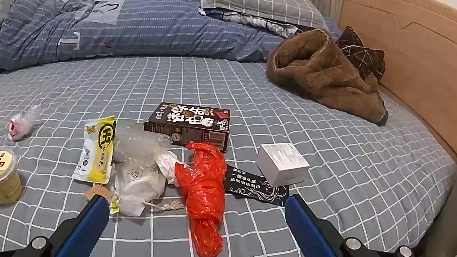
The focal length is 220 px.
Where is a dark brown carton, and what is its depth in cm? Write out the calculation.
Location: (191, 124)
Endpoints: (148, 120), (229, 131)
Apparent size = √((229 - 148)² + (131 - 120)²) = 82 px
Physical size ≈ 14.7 cm
Depth = focal length × physical size / apparent size = 220 × 14.7 / 82 = 39.4 cm
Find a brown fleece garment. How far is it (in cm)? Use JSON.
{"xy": [321, 76], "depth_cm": 59.3}
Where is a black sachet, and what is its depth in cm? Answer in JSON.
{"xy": [251, 186], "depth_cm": 33.4}
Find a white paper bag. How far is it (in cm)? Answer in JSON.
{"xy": [138, 183], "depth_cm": 28.7}
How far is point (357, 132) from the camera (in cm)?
47.2
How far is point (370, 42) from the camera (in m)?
0.83
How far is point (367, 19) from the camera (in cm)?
80.8
